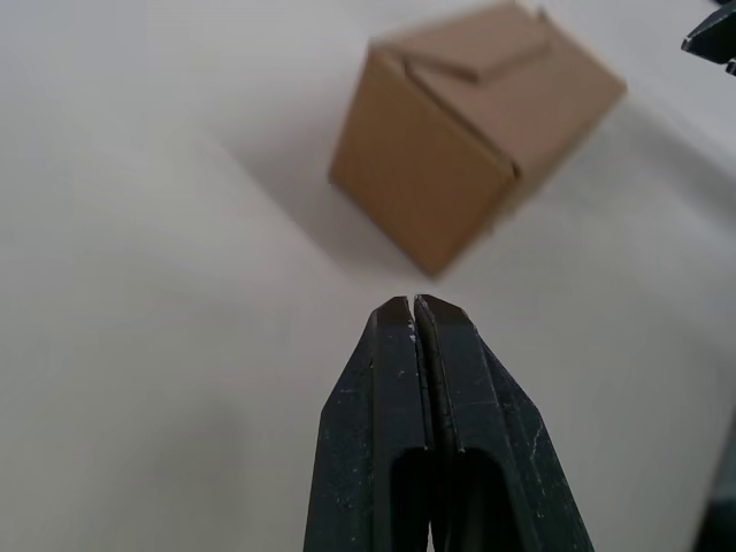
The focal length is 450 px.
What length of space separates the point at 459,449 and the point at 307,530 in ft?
0.068

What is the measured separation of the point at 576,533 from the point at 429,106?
0.136 m

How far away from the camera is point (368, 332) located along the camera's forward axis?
0.263 feet

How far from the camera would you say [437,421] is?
63 millimetres

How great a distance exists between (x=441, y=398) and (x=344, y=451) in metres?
0.015

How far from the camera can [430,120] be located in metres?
0.157

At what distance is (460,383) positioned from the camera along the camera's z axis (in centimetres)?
6.4

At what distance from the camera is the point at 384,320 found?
0.259 ft

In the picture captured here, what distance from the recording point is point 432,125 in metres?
0.157

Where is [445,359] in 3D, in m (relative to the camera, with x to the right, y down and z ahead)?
(0.012, 0.013, 0.068)

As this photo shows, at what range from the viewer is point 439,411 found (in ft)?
0.207

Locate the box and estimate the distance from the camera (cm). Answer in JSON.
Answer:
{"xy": [472, 150], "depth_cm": 15.3}

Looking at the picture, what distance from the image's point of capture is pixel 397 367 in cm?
6.8

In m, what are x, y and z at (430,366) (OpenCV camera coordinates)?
(0.010, 0.014, 0.070)
